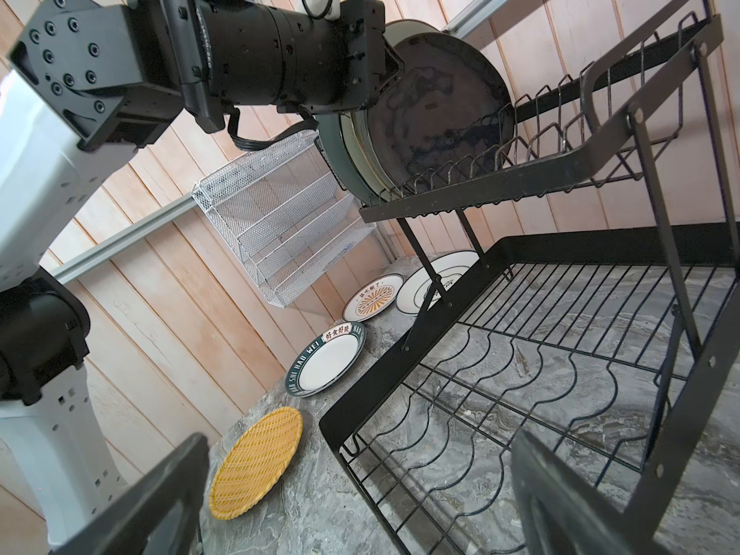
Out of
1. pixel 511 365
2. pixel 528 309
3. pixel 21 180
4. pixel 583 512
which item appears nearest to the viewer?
pixel 583 512

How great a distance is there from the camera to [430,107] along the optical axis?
34.9 centimetres

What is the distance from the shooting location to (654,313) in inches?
13.97

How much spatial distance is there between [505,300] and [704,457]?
27.9 centimetres

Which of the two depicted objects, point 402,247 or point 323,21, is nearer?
point 323,21

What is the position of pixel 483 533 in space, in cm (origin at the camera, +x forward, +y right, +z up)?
(27.6, 9.8, -20.7)

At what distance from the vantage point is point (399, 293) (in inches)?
27.84

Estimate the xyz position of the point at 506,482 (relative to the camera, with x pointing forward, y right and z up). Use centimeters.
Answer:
(30.0, 12.7, -18.0)

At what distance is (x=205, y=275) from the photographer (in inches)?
28.17

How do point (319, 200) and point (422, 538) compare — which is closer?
point (422, 538)

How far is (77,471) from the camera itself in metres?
0.290

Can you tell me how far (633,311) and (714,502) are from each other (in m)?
0.193

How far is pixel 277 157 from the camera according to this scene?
27.57 inches

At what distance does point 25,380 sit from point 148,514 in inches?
11.83

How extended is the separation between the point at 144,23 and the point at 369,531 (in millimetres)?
437

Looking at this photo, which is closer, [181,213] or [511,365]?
[511,365]

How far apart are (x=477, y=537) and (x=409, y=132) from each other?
369 millimetres

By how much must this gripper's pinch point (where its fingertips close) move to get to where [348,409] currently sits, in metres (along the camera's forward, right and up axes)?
(0.318, -0.025, -0.115)

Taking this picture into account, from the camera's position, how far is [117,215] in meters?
0.626

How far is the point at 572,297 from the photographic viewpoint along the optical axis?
0.438 meters

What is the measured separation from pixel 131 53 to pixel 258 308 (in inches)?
26.30

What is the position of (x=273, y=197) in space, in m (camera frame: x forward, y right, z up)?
(0.776, -0.247, 0.191)

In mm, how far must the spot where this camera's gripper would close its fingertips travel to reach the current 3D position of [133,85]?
212

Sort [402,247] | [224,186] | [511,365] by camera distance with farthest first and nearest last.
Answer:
[402,247] > [224,186] > [511,365]

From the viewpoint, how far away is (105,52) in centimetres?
16.3

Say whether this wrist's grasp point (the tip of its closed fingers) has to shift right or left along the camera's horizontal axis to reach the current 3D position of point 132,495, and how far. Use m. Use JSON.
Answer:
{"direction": "left", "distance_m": 0.048}

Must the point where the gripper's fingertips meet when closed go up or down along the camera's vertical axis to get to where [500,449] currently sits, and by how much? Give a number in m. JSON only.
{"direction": "down", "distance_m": 0.115}
